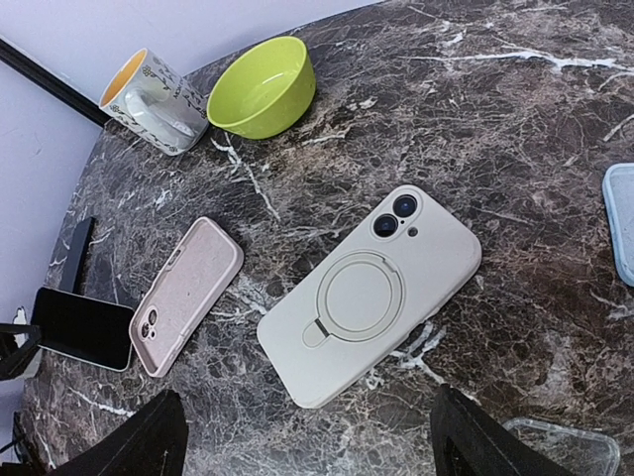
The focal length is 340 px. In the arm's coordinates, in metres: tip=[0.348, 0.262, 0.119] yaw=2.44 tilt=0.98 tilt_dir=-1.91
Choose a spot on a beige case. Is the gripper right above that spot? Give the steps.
Beige case: pixel (369, 294)
Spot straight below the gripper: (397, 397)
Offset right in the image ~ -0.010 m
Offset up in the image ~ 0.063 m
Image right, in the arm's axes = (cos(yaw), sin(yaw)) = (cos(2.44), sin(2.44)) = (-0.764, 0.645)
Image up, in the arm's axes = (-sin(yaw), cos(yaw)) = (-0.645, -0.764)
Move = offset right * image right + offset up * image up = -0.010 * (-0.764, 0.645) + 0.063 * (-0.645, -0.764) = (-0.033, -0.055) m
Goal = tip + move = (0.348, 0.262) + (-0.033, -0.055) = (0.315, 0.207) m
Length of the move = sqrt((-0.033)**2 + (-0.055)**2) = 0.064 m
Lined up (within 0.02 m)? 0.064 >= 0.02, so no
